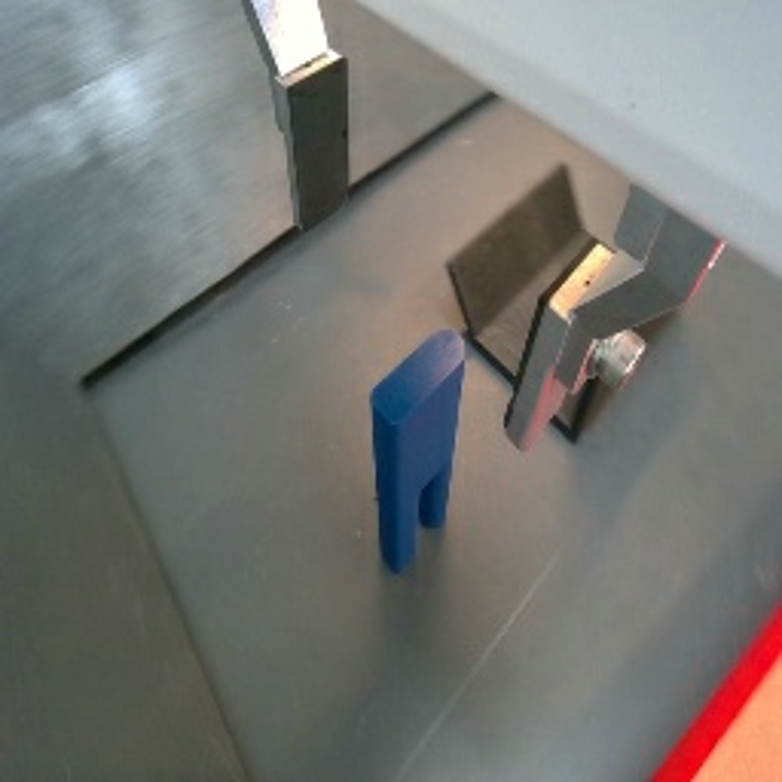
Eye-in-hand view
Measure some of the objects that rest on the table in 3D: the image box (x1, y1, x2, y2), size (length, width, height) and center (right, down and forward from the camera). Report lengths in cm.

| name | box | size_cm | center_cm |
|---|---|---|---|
| blue plastic peg | [370, 330, 464, 571] | [4.0, 1.6, 10.0] | [1.1, 2.8, 21.1] |

